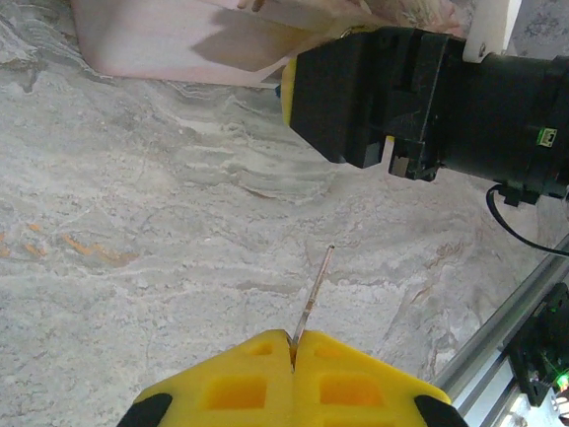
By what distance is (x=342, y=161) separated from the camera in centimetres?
19.0

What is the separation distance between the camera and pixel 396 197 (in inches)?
13.09

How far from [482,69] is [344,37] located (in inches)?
2.37

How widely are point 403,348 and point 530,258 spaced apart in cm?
29.5

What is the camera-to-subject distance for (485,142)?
0.16 metres

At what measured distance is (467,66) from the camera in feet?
0.54

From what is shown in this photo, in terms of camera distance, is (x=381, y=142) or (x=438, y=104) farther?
(x=381, y=142)

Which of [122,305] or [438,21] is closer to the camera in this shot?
[122,305]

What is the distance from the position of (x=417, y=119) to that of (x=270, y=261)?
0.399 ft

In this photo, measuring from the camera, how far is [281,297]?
0.775ft

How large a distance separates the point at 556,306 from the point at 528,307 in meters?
0.06

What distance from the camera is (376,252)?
0.30 metres

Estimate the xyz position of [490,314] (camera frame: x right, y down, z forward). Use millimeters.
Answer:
(212, 103, 394)

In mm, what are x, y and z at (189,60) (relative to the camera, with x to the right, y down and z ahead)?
(-49, -79, 200)

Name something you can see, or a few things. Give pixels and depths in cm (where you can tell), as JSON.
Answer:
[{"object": "bare worktop", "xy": [114, 219], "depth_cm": 18.5}, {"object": "padlock", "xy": [279, 92]}]

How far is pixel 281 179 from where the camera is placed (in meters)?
0.26

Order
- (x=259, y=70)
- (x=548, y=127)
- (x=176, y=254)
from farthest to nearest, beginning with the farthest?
1. (x=259, y=70)
2. (x=176, y=254)
3. (x=548, y=127)

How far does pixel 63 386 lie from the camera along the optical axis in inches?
6.26
